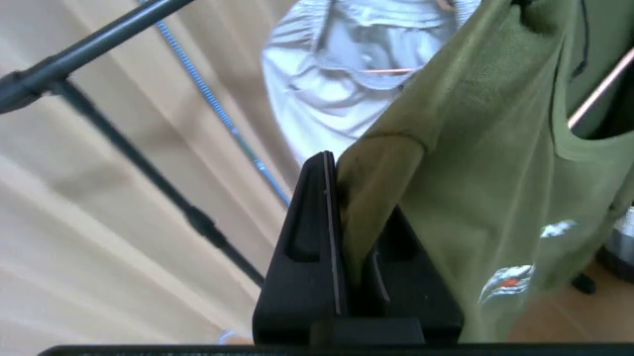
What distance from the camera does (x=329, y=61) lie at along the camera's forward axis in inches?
20.37

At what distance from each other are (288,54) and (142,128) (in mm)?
321

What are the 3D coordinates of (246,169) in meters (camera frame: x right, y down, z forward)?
(-0.159, -0.018, 0.774)

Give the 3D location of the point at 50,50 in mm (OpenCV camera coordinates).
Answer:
(-414, -199, 507)

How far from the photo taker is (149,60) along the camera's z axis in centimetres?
55.3

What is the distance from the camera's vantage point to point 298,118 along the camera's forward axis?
666 millimetres

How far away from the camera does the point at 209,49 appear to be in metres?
0.586

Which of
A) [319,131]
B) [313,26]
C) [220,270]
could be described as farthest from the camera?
[220,270]

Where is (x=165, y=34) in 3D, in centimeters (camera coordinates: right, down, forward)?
(-24.4, -23.8, 53.4)

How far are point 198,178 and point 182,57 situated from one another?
0.899ft

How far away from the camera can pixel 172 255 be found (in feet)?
2.799

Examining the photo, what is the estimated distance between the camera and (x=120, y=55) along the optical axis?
0.535 m

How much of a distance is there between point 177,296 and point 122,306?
0.144 metres

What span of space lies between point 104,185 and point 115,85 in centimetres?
21.4

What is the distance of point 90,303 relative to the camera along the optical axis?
842 mm

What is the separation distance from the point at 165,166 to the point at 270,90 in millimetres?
283

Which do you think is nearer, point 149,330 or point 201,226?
point 201,226

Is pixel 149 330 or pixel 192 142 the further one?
pixel 149 330

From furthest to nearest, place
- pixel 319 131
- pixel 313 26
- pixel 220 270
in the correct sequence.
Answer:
pixel 220 270 → pixel 319 131 → pixel 313 26

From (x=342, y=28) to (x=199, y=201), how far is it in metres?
0.516

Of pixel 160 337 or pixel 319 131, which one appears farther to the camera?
pixel 160 337

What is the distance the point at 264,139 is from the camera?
77.1 cm

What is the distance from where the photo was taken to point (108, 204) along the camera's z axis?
69.1 cm
